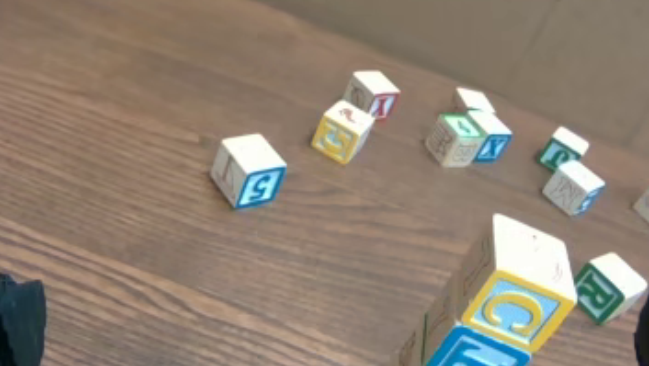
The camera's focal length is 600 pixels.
If a visual-servo error is the pale wooden cube at 576,186's pixel position minus the pale J-printed cube at 249,170's, does the x part of that error point right or left? Answer: right
Wedging a spacer between the pale J-printed cube at 249,170 and the pale wooden cube at 576,186, should it be placed just right or left of the pale wooden cube at 576,186 in the image? Answer: left
